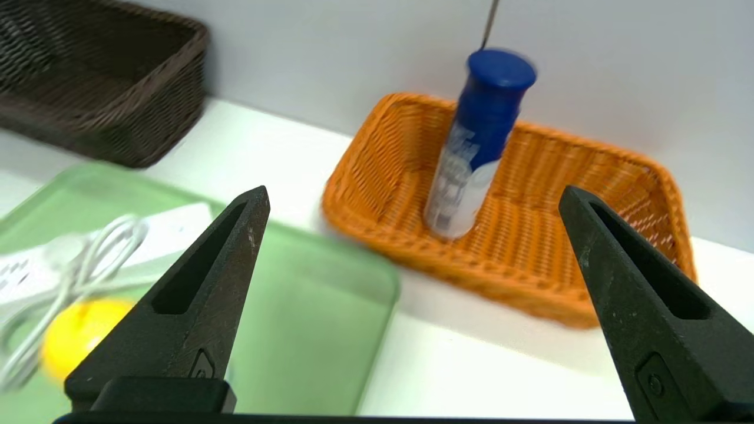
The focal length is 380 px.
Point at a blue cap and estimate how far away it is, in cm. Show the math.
Position in the image: (501, 69)
Opposite edges: (467, 63), (536, 75)
Apparent size = sqrt((536 - 467)^2 + (75 - 63)^2) = 70 px
Actual size: about 4.6 cm
Distance = focal length * actual size / apparent size = 380 * 4.6 / 70 = 25.0 cm
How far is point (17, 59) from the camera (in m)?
0.49
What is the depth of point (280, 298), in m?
0.34
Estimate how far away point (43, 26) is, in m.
0.49
